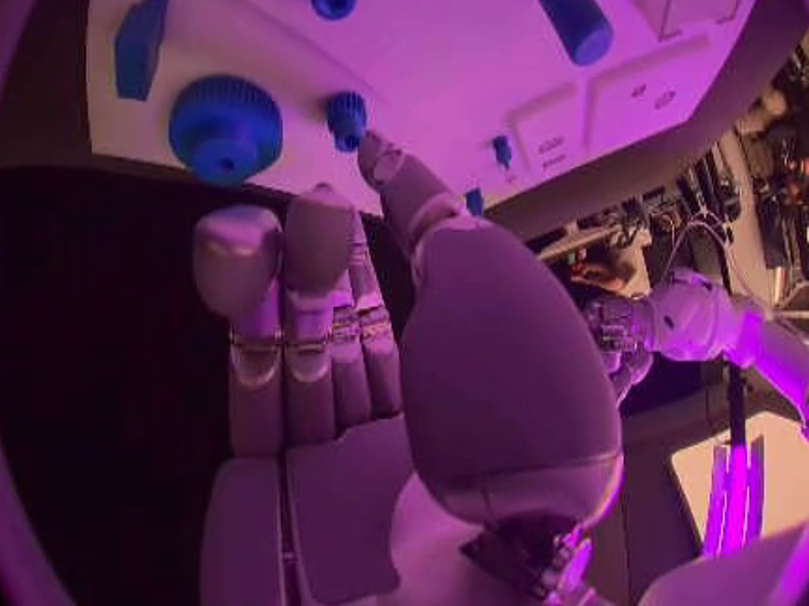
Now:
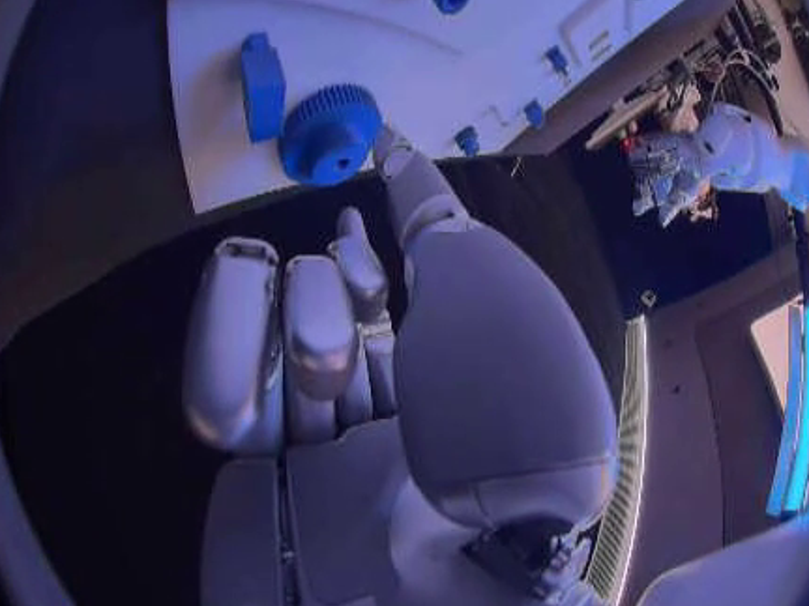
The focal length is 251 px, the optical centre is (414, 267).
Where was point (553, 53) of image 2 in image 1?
[499, 142]
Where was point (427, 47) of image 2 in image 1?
[341, 74]
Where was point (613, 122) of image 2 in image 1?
[564, 244]
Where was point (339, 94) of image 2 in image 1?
[235, 89]
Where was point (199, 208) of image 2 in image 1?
[96, 148]
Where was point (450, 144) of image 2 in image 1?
[373, 202]
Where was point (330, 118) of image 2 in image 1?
[217, 109]
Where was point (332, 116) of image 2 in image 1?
[219, 108]
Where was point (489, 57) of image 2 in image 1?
[419, 115]
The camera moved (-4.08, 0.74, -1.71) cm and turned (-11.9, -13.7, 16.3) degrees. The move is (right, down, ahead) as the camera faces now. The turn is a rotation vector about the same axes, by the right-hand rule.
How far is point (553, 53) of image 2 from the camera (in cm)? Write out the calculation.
Match in image 1: (499, 142)
Lens distortion: too large to triangulate
Depth ~ 16.1 cm
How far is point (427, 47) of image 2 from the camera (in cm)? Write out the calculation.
Match in image 1: (341, 74)
Lens distortion: too large to triangulate
Depth ~ 11.2 cm
